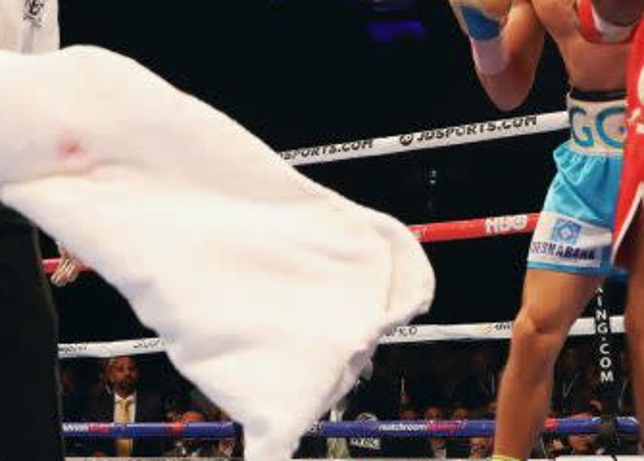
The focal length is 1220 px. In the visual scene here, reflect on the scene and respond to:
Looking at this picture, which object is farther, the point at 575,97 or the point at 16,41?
the point at 575,97

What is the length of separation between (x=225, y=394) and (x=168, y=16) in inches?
344

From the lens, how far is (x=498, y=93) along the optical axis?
2.06 metres

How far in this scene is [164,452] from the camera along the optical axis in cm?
666

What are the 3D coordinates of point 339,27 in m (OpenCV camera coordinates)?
(0.14, -1.69, 10.10)

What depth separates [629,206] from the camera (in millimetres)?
1441

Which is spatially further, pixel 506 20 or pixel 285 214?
pixel 506 20

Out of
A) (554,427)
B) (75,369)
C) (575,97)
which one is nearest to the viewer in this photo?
(575,97)

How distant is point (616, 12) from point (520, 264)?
7.91m

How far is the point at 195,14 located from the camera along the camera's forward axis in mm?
9602

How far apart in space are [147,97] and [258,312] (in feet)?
0.86

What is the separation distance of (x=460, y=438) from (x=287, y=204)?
4.94 metres

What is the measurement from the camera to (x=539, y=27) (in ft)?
7.15

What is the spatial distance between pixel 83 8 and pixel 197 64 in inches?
40.6

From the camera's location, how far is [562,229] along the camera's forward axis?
2.12m

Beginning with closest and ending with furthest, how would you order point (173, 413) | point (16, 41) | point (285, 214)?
point (285, 214) → point (16, 41) → point (173, 413)

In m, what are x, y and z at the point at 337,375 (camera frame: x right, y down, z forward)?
(0.01, 0.13, 1.06)

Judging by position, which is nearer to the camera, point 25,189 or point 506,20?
point 25,189

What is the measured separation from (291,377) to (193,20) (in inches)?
347

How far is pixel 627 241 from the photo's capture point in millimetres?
1457

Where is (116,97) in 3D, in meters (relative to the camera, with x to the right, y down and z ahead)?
(-0.20, -0.13, 1.20)

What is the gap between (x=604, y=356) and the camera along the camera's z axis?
9.97 feet

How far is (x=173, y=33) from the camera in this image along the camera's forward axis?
9614 mm
